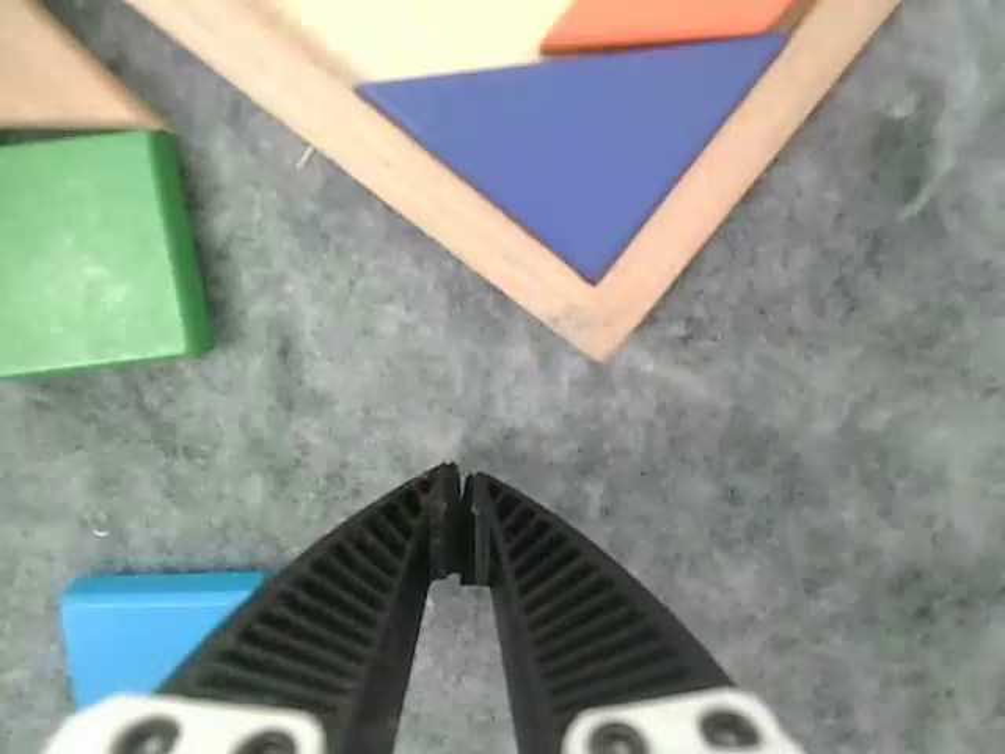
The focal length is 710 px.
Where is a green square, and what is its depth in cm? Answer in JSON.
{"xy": [96, 261], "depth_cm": 11.6}
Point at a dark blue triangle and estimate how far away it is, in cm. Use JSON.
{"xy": [611, 140], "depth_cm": 11.7}
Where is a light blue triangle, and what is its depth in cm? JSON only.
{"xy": [151, 627], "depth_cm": 12.8}
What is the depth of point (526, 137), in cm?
11.6
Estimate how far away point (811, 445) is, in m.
0.135
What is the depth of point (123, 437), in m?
0.131
